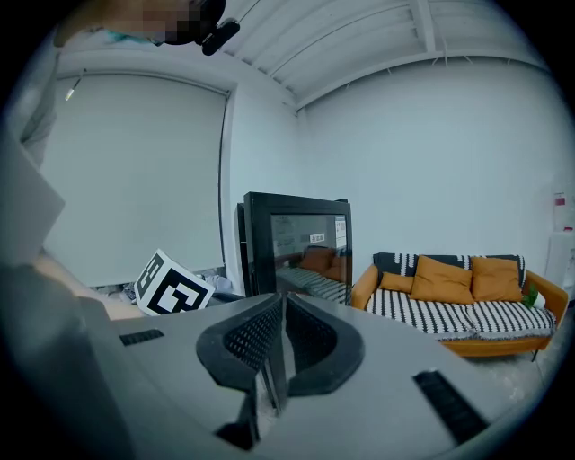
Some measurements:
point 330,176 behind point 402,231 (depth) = 48 cm
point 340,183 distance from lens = 147 cm
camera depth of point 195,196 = 105 cm
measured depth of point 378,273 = 112 cm
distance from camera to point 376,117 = 106 cm
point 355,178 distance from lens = 134 cm
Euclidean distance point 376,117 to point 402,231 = 124 cm
